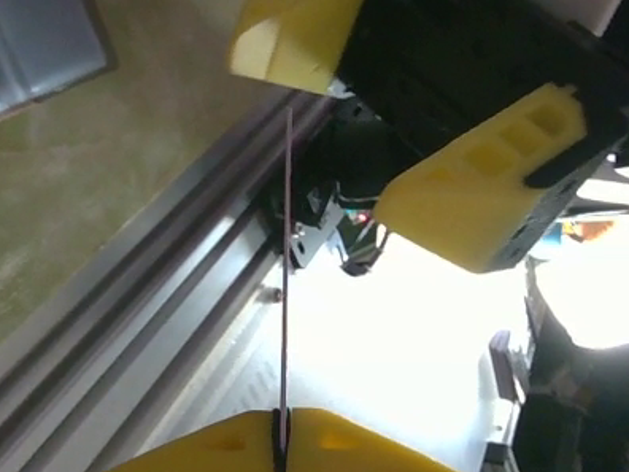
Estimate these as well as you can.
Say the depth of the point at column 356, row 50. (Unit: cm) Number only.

24.0

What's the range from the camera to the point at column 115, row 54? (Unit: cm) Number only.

32.8

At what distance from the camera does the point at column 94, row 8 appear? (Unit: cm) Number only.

31.7

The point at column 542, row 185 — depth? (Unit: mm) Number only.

162

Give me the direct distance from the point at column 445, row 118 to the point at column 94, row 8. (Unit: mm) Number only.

200

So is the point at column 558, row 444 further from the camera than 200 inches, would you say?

no

